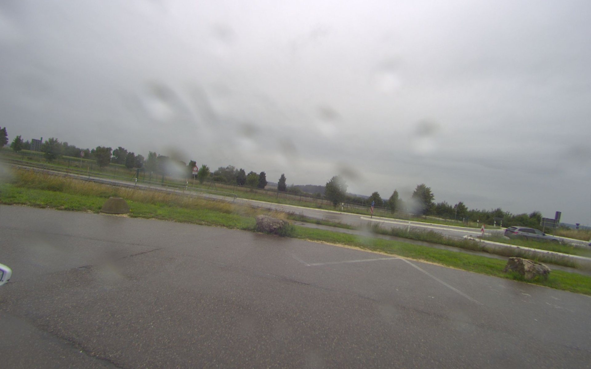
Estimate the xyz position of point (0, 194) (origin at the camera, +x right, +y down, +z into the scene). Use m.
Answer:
(-8.39, 0.04, 8.60)

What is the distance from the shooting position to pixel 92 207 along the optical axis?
29.1 feet

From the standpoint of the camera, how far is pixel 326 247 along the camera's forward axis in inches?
310

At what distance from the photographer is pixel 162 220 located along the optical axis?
874 centimetres

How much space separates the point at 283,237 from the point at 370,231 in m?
13.9

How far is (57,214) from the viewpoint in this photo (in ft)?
25.3

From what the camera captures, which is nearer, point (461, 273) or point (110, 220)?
point (461, 273)

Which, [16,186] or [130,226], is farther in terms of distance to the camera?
[16,186]

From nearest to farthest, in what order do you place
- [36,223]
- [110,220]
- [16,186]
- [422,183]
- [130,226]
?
[36,223] → [130,226] → [110,220] → [16,186] → [422,183]

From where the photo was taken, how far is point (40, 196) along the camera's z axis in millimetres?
9025

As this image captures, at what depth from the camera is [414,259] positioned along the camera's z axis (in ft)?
25.8

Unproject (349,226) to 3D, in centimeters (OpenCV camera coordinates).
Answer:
(376, 232, 2177)

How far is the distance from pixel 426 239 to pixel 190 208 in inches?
624

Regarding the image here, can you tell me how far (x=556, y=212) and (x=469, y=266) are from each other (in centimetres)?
3802

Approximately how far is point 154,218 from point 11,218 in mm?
3083

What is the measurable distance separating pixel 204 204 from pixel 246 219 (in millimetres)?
3025

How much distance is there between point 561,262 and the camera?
17899 mm

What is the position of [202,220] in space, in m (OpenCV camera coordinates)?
(-2.96, 0.84, 9.51)

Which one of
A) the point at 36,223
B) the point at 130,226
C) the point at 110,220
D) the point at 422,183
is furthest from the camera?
the point at 422,183

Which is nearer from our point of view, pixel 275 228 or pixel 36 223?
pixel 36 223

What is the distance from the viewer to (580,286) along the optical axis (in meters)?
7.20

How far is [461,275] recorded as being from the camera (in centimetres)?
676

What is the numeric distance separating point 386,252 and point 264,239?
337cm
